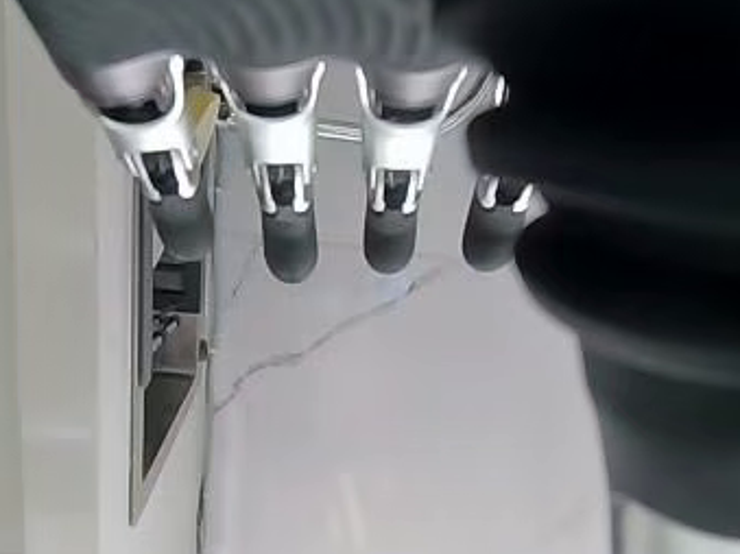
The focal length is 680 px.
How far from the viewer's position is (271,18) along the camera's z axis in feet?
0.247

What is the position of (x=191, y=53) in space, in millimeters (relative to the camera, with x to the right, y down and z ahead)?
(-21, -25, 85)

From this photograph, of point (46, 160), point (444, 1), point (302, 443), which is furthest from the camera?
point (302, 443)

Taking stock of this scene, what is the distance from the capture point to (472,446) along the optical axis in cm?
93.5

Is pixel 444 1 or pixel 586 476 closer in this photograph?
pixel 444 1

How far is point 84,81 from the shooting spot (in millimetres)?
109

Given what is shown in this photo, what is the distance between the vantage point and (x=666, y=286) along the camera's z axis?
2.30 inches

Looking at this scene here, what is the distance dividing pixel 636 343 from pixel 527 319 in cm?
88.3

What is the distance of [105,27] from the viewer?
0.082 meters

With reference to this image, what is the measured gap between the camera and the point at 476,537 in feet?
3.123

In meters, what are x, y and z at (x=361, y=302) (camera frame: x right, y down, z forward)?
(-0.014, 0.034, 0.897)

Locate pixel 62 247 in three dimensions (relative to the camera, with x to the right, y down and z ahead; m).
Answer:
(-0.144, -0.012, 0.329)

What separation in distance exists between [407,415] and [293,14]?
0.877 metres

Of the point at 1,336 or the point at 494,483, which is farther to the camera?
the point at 494,483

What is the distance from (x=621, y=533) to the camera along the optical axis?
7.5 centimetres

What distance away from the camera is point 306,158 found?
0.495 ft

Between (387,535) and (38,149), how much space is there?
0.767 metres

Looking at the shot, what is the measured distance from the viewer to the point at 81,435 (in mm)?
337

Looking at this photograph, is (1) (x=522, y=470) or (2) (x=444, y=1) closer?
(2) (x=444, y=1)

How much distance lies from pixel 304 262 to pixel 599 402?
0.124m

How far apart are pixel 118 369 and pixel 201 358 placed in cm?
40.0

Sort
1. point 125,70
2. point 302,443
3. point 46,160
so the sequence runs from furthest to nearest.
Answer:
point 302,443 → point 46,160 → point 125,70

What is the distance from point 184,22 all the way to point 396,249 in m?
0.108
